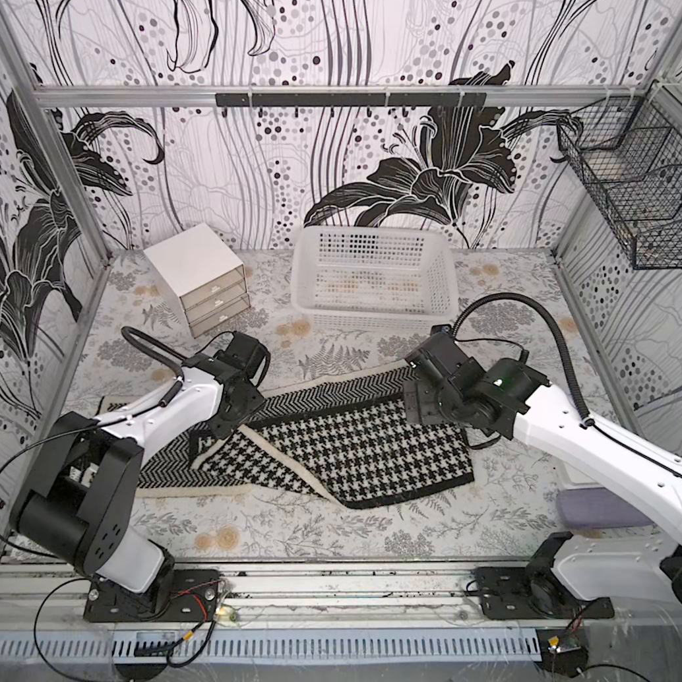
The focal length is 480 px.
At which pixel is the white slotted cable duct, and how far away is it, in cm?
(493, 644), 71.2 cm
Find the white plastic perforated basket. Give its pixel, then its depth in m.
(346, 278), 1.168 m
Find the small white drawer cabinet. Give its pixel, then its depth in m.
(208, 283), 0.998 m
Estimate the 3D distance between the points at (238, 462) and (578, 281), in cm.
94.1
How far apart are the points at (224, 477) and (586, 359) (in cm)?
78.4
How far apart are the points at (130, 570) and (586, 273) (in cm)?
114.7
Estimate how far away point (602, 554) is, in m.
0.58
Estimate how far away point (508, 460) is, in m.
0.89
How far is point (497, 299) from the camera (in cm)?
69.6
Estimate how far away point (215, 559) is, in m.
0.80
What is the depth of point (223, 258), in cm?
102.4
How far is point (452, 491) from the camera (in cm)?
85.3
